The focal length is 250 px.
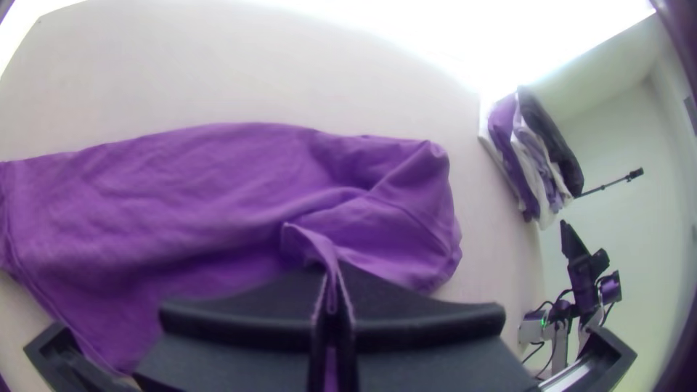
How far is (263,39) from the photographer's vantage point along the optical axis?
258 mm

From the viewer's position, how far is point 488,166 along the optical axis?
0.462 metres

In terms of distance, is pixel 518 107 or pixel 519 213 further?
pixel 519 213

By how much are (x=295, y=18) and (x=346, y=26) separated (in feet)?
0.337

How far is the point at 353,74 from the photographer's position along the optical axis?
0.317 meters

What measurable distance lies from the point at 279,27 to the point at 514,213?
0.615 meters

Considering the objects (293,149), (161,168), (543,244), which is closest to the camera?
(161,168)

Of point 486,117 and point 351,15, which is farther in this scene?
point 486,117

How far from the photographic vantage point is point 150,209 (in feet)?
0.420

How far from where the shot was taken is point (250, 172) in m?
0.163

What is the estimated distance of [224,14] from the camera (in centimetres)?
24.0

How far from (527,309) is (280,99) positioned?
0.687 meters

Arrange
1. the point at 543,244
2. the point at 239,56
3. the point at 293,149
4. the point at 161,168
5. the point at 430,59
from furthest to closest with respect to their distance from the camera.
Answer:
1. the point at 543,244
2. the point at 430,59
3. the point at 239,56
4. the point at 293,149
5. the point at 161,168

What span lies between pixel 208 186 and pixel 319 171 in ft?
0.278

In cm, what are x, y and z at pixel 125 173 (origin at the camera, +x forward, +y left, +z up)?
(12.5, 13.7, 1.8)

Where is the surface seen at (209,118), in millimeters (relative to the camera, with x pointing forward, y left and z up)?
(199, 110, 74)

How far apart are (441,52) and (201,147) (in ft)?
2.215

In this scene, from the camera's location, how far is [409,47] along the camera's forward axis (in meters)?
0.451

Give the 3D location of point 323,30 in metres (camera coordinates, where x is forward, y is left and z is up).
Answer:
(0.320, 0.011, 0.262)

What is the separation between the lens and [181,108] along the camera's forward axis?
187mm

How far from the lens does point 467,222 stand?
35.4cm

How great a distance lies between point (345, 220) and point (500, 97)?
62.3cm
